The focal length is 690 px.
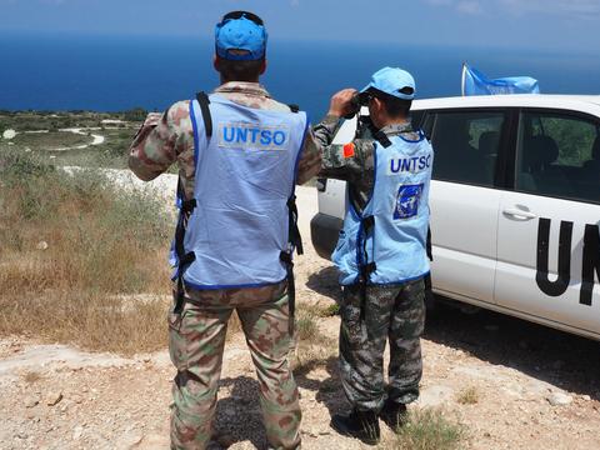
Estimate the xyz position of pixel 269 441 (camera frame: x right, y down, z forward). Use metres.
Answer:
(-0.14, 1.03, 3.29)

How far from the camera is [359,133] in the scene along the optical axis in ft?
11.2

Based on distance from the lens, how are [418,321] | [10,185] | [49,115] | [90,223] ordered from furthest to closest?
[49,115]
[10,185]
[90,223]
[418,321]

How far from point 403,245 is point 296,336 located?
5.86ft

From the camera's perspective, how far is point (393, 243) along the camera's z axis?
3.34m

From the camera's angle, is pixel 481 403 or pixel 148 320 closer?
pixel 481 403

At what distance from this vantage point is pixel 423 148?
331 centimetres

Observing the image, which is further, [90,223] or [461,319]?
[90,223]

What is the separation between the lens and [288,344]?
3.13 m

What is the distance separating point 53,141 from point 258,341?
36.4 m

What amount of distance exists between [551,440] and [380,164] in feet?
6.01

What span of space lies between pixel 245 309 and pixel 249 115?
2.82 feet

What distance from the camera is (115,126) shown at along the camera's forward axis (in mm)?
46823

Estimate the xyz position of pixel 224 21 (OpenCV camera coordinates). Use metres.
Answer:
(-0.30, -0.82, 2.81)

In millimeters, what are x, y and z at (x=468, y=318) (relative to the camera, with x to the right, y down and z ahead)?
(1367, 758, 5565)

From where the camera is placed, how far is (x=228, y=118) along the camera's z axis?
2743mm

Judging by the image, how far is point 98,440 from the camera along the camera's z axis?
3670 millimetres

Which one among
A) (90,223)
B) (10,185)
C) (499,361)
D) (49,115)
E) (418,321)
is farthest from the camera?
(49,115)

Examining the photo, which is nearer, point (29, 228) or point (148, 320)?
point (148, 320)

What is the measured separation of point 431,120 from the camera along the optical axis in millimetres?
5043

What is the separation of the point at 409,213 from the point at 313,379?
59.7 inches

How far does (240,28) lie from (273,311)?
3.94 feet

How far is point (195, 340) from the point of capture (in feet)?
9.73
